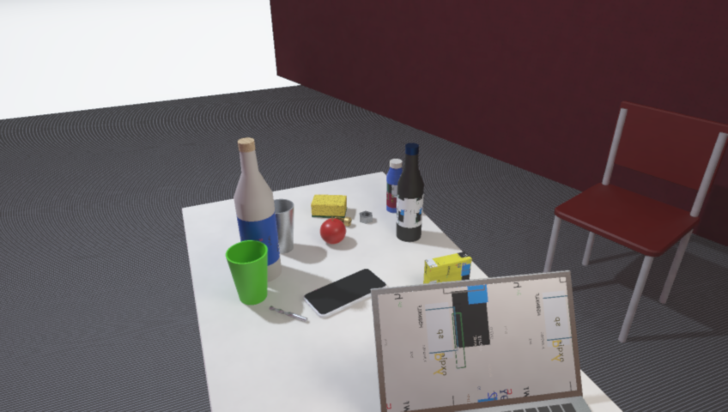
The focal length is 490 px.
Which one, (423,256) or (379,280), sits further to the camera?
(423,256)

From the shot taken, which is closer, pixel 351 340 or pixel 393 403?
pixel 393 403

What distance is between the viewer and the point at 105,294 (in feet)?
7.723

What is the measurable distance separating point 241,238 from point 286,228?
0.402 ft

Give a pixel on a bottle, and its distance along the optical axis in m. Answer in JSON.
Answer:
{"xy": [392, 184], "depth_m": 1.233}

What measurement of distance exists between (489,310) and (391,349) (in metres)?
0.160

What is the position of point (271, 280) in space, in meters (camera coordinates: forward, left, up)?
(1.032, 0.193, -0.155)

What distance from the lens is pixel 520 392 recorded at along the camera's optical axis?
0.746 m

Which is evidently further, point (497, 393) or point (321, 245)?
point (321, 245)

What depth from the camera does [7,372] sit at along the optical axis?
1.943 metres

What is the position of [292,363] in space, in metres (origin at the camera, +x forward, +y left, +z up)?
(0.836, 0.121, -0.267)

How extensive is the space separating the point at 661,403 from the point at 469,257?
4.381 ft

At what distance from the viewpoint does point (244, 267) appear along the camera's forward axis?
2.980ft

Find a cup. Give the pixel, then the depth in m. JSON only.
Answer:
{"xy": [284, 224], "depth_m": 1.076}

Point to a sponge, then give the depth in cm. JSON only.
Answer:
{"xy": [329, 206], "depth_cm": 123.6}

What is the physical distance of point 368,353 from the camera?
33.62 inches

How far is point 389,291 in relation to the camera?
0.735 metres

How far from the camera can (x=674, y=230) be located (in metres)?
1.941

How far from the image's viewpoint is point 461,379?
0.738m

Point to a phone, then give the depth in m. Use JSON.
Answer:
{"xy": [343, 293], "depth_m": 0.983}

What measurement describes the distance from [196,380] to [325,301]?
1201 mm
